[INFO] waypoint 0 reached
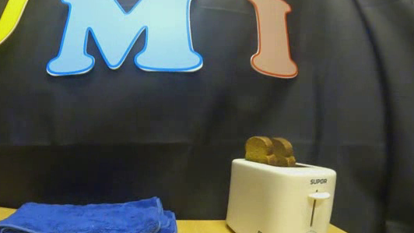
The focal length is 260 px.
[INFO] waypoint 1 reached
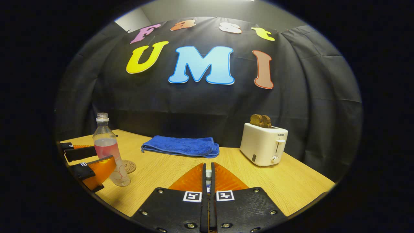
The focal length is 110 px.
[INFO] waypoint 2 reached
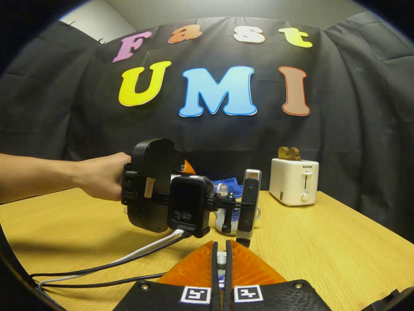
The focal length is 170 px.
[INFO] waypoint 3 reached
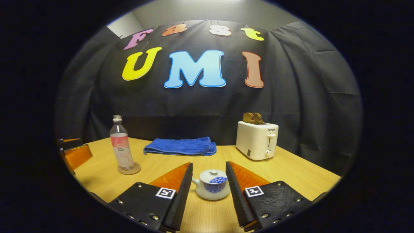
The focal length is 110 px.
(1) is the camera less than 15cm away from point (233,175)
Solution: yes
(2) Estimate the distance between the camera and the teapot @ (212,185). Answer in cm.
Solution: 15.5
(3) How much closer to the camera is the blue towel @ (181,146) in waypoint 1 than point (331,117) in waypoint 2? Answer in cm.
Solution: 19.2
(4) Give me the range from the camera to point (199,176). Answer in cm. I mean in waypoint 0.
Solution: 54.1
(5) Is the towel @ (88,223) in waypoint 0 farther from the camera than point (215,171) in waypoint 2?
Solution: no
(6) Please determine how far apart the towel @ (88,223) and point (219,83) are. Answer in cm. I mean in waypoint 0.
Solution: 43.5
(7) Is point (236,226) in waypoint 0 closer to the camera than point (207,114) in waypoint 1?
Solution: yes
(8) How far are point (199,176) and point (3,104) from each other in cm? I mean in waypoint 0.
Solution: 50.7
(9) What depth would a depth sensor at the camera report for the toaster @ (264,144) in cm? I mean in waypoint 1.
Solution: 31.1
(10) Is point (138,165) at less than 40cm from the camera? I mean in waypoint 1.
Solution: yes
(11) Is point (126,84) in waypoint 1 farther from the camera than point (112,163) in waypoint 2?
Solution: yes
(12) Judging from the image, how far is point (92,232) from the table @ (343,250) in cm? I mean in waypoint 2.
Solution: 52.6
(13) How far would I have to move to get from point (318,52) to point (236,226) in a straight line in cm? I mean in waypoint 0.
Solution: 59.0
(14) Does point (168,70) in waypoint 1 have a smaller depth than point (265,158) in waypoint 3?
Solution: no
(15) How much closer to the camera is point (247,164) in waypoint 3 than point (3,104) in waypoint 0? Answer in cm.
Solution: 9.7
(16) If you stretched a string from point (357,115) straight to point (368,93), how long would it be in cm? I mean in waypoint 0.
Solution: 8.6
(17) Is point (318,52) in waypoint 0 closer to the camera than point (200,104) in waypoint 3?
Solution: no
